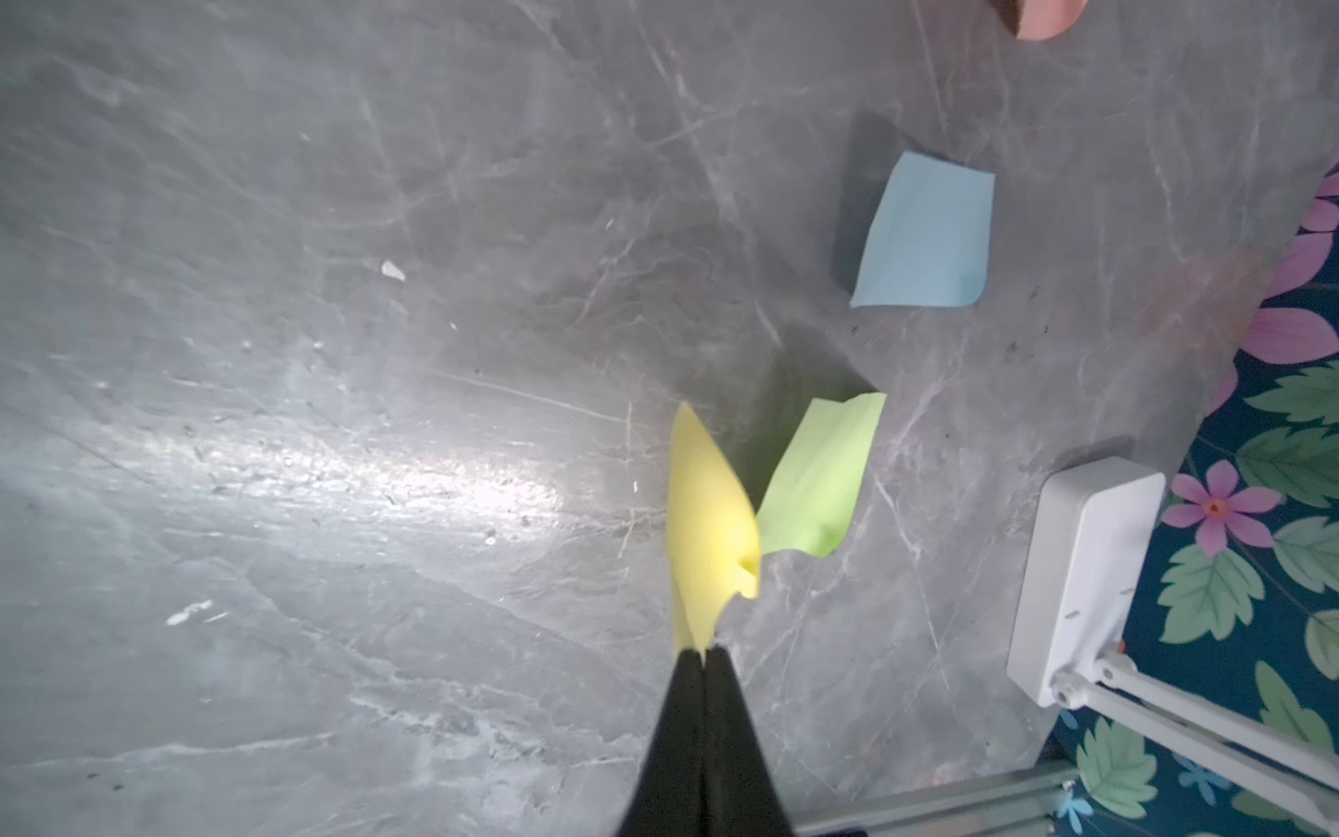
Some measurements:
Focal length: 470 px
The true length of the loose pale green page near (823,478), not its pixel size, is 2.5 inches.
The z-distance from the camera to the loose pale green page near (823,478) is 7.9 inches.
